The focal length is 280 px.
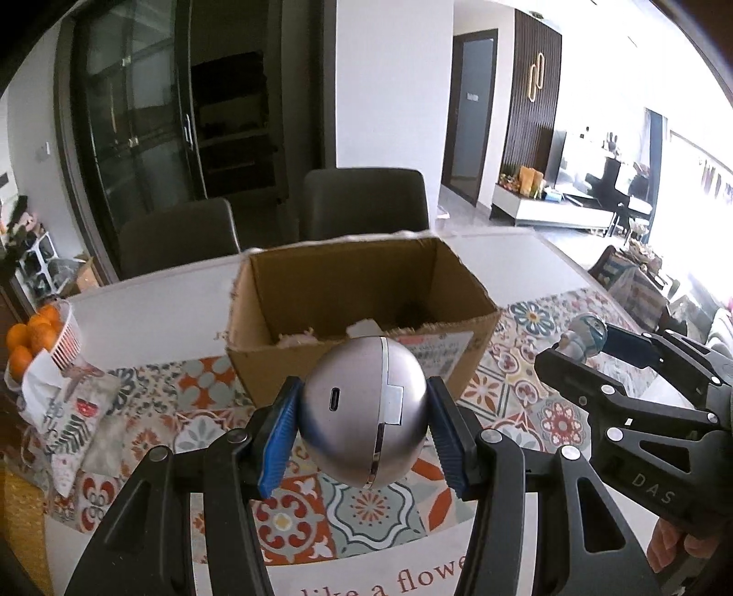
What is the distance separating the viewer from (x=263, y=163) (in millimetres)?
2727

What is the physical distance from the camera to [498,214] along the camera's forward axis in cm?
250.3

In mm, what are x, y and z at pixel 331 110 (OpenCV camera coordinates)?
(-150, -946, 1075)

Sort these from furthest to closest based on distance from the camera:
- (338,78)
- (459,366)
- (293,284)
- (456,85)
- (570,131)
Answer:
(456,85) > (570,131) > (338,78) > (293,284) > (459,366)

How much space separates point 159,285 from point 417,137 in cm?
137.1

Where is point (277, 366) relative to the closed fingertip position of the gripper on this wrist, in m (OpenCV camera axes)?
(-0.069, 0.009, 0.086)

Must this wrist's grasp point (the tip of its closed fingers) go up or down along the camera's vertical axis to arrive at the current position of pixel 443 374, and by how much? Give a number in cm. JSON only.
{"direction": "down", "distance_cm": 2.9}

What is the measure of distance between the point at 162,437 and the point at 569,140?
3.68 meters

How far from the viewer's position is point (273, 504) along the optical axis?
0.24m

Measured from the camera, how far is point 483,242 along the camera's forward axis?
66.0 cm

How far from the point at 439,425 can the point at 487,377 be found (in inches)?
12.34

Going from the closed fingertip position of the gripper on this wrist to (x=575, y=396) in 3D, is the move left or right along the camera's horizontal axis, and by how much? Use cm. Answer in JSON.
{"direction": "right", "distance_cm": 9.8}

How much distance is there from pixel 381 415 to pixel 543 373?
88mm

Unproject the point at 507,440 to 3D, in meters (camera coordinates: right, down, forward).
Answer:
(0.044, 0.039, 0.071)

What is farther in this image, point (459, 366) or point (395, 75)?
point (395, 75)

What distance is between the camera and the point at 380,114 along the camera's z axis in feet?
3.74

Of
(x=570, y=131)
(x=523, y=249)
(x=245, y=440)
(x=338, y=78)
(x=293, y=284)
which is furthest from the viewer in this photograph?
(x=570, y=131)

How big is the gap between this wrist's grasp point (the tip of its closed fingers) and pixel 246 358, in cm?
11.6

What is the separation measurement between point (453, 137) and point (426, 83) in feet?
8.09

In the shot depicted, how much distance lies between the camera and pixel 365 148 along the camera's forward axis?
1254mm

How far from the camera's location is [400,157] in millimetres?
1330

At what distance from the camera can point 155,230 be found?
0.56 m

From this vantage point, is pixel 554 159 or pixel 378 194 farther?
pixel 554 159

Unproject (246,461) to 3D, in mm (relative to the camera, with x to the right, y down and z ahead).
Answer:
(-34, 44, 68)

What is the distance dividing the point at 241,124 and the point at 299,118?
1794mm

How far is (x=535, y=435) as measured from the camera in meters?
0.29

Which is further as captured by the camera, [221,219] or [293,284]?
[221,219]
